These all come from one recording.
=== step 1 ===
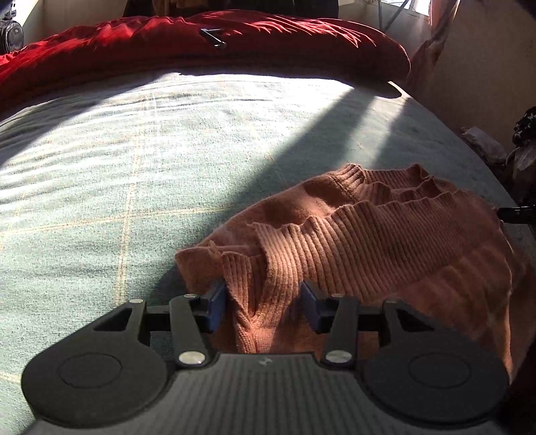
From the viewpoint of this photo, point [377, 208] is 21.7 centimetres away.
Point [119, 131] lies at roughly 29.3 centimetres from the camera.
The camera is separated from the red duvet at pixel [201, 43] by 50.3 centimetres.
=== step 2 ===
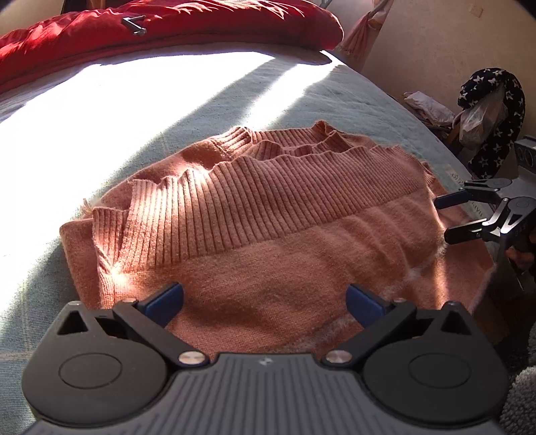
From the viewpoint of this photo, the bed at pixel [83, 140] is 23.5 centimetres away.
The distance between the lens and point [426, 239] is 23.2 centimetres.
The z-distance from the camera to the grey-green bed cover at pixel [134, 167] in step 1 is 24.9 centimetres.
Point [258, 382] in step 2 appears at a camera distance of 5.1 centimetres.
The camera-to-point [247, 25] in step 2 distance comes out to 57.4 centimetres.
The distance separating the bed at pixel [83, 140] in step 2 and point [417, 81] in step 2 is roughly 185.8 centimetres.
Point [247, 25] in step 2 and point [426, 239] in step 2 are 74.5 centimetres apart.
